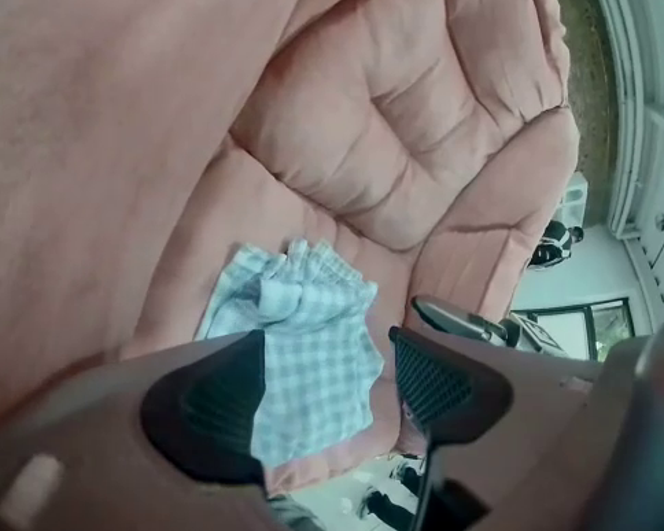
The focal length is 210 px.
Question: How far away from the viewer does the pink seat at x=406, y=132 sit? Answer in a sentence.
Answer: The distance between the camera and the pink seat at x=406, y=132 comes out to 23.8 cm.

Question: How far away from the viewer does pixel x=307, y=96 sit? Answer in a sentence.
Answer: The distance between the camera and pixel x=307, y=96 comes out to 14.7 cm.

Question: How far away from the viewer does pixel x=361, y=146 sit? Answer in a sentence.
Answer: The distance between the camera and pixel x=361, y=146 comes out to 22.2 cm.

Question: How far away from the viewer does pixel x=504, y=308 sit? Answer in a sentence.
Answer: The distance between the camera and pixel x=504, y=308 comes out to 30.8 cm.

Question: How far away from the viewer does pixel x=497, y=137 sit? Answer in a sentence.
Answer: The distance between the camera and pixel x=497, y=137 comes out to 25.8 cm.

Question: How far away from the viewer does pixel x=244, y=269 sit? Answer in a sentence.
Answer: The distance between the camera and pixel x=244, y=269 comes out to 15.3 cm.

Question: depth from camera for pixel x=180, y=227
Answer in a sentence.
Answer: In camera coordinates, pixel x=180, y=227 has a depth of 11.4 cm.

